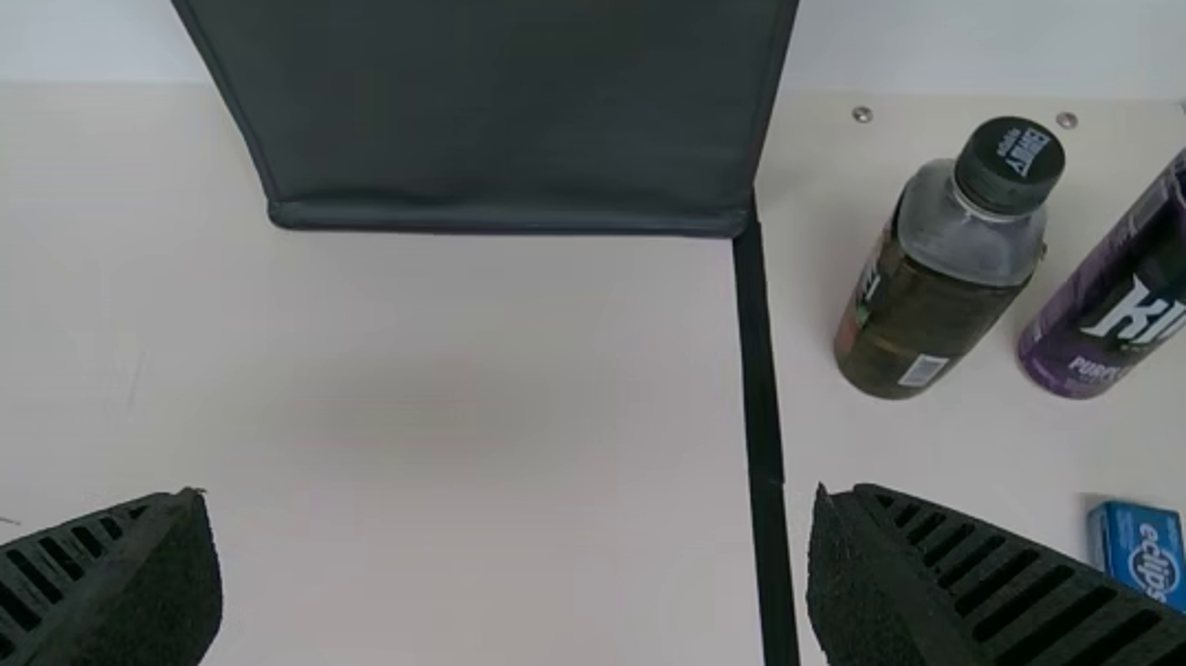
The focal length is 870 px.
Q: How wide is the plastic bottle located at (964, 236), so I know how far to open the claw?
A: 6.5 cm.
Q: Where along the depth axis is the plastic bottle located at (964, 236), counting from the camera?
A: 37.9 cm.
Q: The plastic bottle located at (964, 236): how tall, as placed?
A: 16.7 cm.
